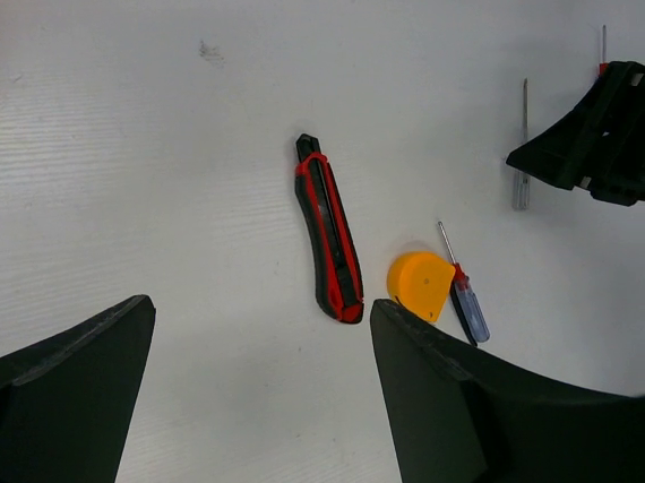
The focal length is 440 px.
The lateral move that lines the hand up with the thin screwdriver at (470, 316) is 186 millimeters right.
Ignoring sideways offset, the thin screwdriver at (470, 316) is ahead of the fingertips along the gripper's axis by 140 millimeters.
